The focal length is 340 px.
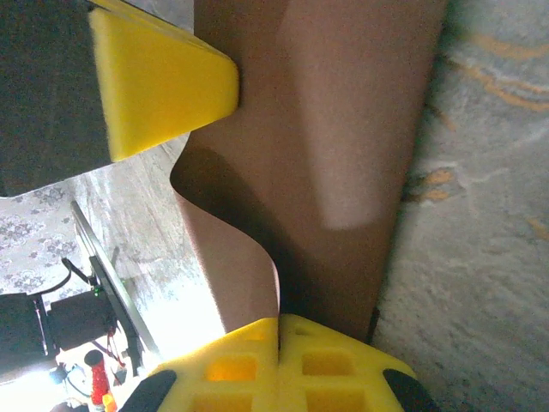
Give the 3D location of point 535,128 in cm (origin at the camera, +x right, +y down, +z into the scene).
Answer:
(3.6, -1.1, 4.6)

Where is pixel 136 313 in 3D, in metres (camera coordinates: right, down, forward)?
(-0.136, 0.105, 0.327)

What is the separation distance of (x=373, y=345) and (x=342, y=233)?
1.11 inches

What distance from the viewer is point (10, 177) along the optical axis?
0.280 feet

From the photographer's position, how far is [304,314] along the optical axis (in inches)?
3.79

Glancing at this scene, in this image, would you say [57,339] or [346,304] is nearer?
[346,304]

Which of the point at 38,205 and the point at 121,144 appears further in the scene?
the point at 38,205

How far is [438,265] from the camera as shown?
0.203 feet

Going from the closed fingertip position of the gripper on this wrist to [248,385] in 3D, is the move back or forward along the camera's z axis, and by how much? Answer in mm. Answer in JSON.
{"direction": "back", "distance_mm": 34}

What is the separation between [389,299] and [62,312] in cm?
43.7

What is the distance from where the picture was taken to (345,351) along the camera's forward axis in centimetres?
7.1

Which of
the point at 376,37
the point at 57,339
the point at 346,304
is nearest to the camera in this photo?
the point at 376,37

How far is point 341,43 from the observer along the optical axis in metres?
0.067

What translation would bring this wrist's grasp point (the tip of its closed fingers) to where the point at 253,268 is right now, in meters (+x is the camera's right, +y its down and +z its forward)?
(-0.008, -0.015, 0.015)

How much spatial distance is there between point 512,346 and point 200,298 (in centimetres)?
14.0

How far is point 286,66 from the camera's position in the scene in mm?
82

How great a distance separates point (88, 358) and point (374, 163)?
82.9 centimetres

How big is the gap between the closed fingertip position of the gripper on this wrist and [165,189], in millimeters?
112

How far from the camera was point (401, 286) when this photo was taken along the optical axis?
7.0 cm

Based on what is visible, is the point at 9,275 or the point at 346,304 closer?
the point at 346,304

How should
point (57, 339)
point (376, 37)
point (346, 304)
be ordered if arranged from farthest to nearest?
1. point (57, 339)
2. point (346, 304)
3. point (376, 37)

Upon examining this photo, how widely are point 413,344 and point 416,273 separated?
0.054 ft

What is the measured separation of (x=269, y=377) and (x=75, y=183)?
562 mm

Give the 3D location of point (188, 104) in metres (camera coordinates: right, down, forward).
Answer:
(-0.023, -0.027, 0.089)

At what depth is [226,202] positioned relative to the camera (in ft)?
0.396

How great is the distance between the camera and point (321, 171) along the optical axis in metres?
0.080

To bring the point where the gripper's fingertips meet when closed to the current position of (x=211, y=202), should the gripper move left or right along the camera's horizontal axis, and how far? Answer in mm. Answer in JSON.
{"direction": "left", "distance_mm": 26}
